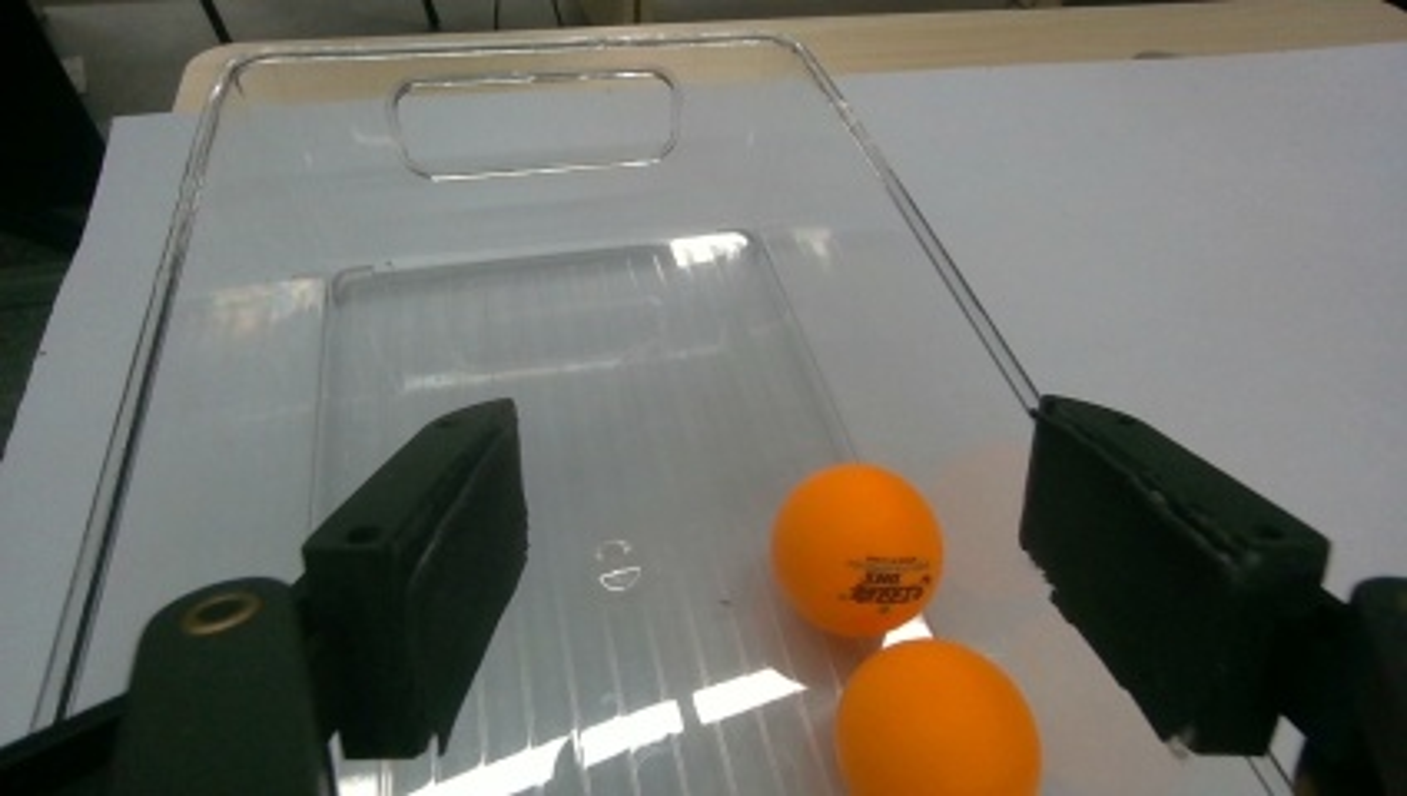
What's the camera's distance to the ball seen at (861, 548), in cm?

15.6 cm

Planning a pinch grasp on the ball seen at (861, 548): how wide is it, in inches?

1.5 in

